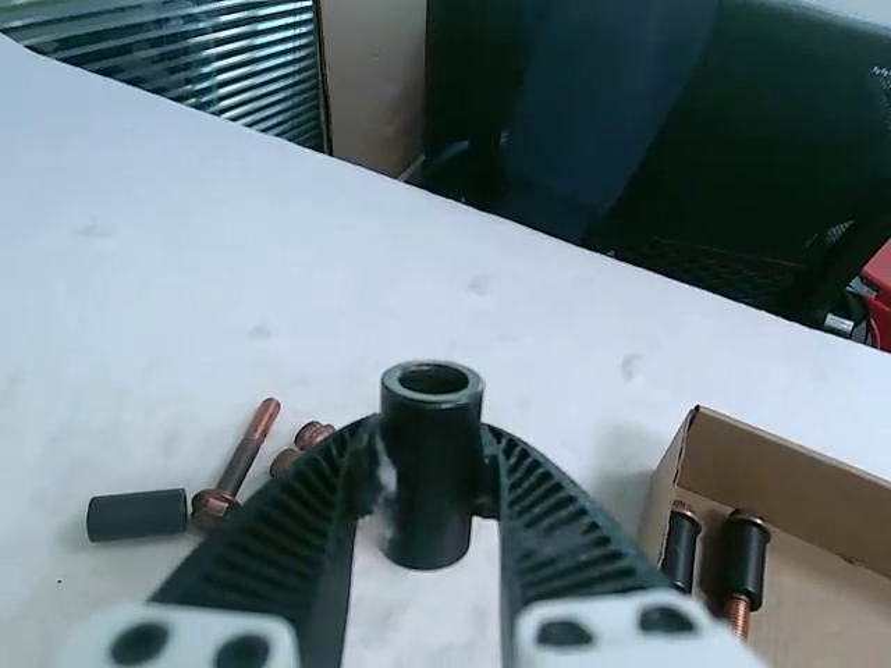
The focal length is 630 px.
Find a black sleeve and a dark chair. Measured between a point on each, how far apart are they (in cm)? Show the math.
Black sleeve: pixel (428, 461), depth ≈ 11.9 cm
Dark chair: pixel (752, 153), depth ≈ 65.0 cm
Difference across the image ≈ 37.4 cm
Depth difference = 65.0 - 11.9 = 53.1 cm
Total distance = sqrt(difference across the image^2 + depth difference^2) = sqrt(37.4^2 + 53.1^2) = 64.9 cm
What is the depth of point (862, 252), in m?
0.709
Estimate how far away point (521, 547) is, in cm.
9.3
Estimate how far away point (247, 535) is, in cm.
9.5
